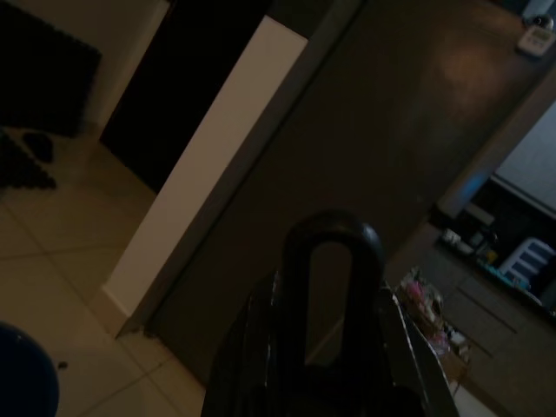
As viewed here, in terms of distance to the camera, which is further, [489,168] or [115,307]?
[115,307]

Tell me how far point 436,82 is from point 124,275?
1023mm

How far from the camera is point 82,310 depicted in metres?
1.070

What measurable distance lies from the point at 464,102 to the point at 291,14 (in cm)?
49.7

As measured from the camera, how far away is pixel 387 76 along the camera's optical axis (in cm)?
93.3

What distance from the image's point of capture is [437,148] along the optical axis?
882 millimetres

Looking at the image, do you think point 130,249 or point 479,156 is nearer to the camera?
point 479,156

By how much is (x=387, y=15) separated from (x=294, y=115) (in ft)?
1.196

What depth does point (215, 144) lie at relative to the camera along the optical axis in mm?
943

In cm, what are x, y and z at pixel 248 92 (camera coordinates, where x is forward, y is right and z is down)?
(93.1, -8.4, -30.3)

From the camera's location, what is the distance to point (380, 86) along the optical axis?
3.070ft

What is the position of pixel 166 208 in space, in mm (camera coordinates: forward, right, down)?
(989, -322, 7)

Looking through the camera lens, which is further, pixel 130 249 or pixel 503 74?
pixel 130 249

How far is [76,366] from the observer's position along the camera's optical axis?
906 mm

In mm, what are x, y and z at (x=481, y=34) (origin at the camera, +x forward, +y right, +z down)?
(865, 499, -428)

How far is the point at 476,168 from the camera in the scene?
84.7 cm

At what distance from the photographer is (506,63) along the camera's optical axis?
2.769ft

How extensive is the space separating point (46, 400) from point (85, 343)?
498mm

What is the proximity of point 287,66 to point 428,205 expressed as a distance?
505mm

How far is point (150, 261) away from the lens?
101.0 centimetres

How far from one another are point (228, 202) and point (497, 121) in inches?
29.05
